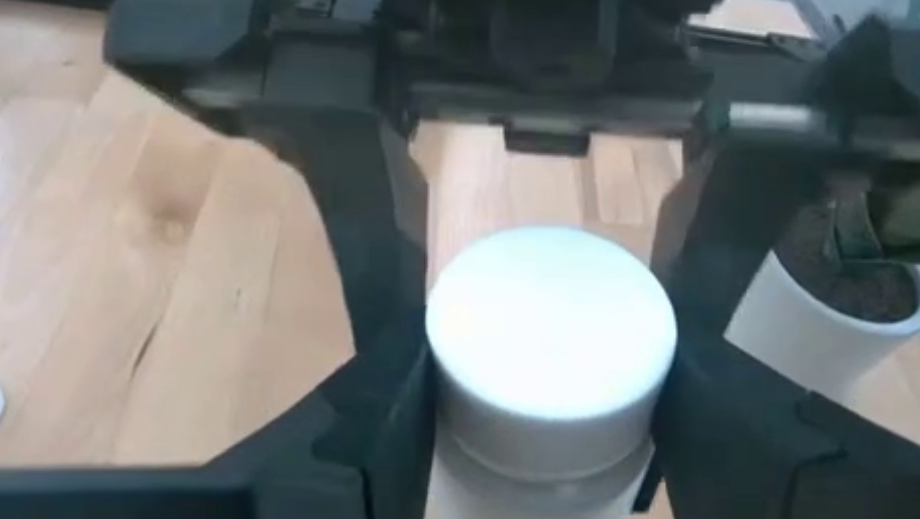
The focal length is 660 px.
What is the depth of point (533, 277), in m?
0.099
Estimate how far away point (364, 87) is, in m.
0.121
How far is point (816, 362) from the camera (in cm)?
33.1
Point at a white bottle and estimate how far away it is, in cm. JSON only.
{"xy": [549, 312], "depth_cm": 9.5}
